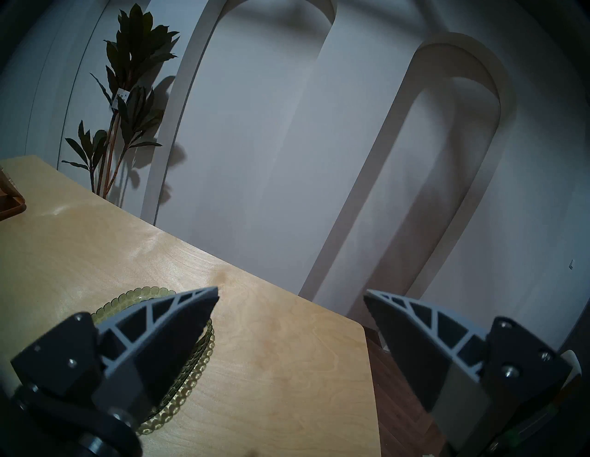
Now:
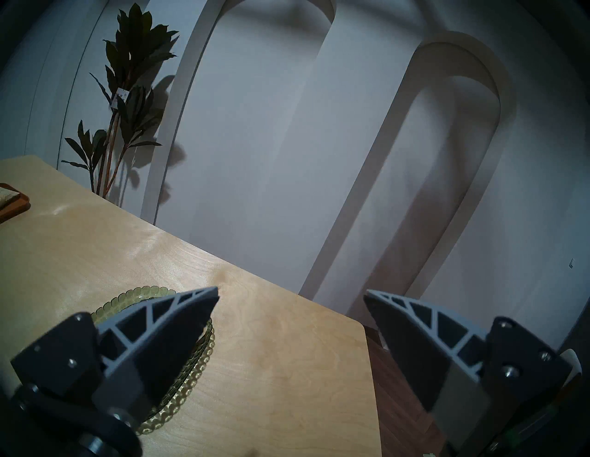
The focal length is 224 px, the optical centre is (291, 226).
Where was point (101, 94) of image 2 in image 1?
[101, 94]
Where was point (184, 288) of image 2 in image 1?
[184, 289]
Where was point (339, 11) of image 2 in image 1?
[339, 12]
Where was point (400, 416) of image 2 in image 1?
[400, 417]
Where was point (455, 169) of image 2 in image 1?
[455, 170]
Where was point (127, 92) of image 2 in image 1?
[128, 93]
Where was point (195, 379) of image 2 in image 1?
[194, 379]
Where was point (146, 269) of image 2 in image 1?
[146, 270]
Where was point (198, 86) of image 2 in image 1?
[198, 87]
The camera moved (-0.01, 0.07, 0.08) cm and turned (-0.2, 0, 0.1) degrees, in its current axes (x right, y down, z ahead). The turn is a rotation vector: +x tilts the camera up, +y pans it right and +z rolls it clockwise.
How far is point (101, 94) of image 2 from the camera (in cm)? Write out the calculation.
Match in image 1: (101, 94)
Lens distortion: too large to triangulate
Estimated depth ≈ 153.7 cm
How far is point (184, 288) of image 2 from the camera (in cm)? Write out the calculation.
Match in image 1: (184, 289)
Lens distortion: small
Corrected for the turn = (184, 289) rotated by (0.2, 0, -0.1) degrees = (184, 288)
Shift in x = 184 - 184 = 0 px, too small to triangulate
Estimated depth ≈ 39.8 cm
